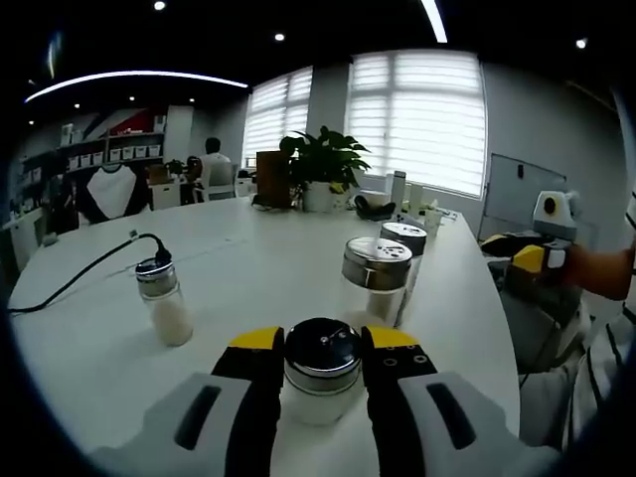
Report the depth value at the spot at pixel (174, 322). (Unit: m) 0.15
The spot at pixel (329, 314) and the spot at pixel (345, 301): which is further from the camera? spot at pixel (329, 314)
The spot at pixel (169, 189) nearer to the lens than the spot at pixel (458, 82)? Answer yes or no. no
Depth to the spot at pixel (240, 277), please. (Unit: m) 0.32
